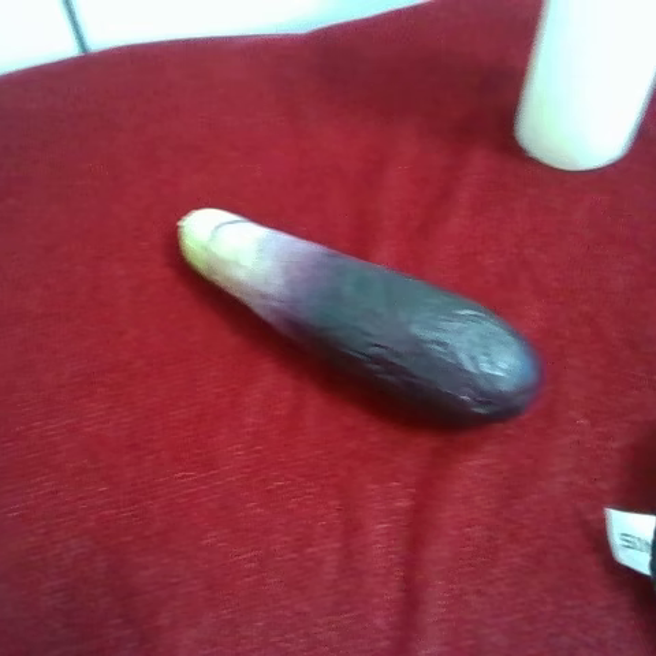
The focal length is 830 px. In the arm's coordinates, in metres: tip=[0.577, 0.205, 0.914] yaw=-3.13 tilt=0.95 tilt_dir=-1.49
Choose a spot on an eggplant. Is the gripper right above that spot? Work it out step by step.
Eggplant: at (428, 345)
Spot straight below the gripper: below the picture
Error right in the picture ≈ 0.032 m
Error up in the picture ≈ 0.100 m
Picture right, in the arm's axes = (cos(yaw), sin(yaw)) = (cos(-3.13), sin(-3.13)) = (-1.000, -0.012)
Picture up, in the arm's axes = (-sin(yaw), cos(yaw)) = (0.012, -1.000)
Move = error right × picture right + error up × picture up = 0.032 × (-1.000, -0.012) + 0.100 × (0.012, -1.000) = (-0.031, -0.100) m
New position = tip + move = (0.577, 0.205) + (-0.031, -0.100) = (0.546, 0.105) m
Length of the move = √((-0.031)² + (-0.100)²) = 0.105 m
Lined up (within 0.02 m)? 0.105 ≥ 0.02, so no
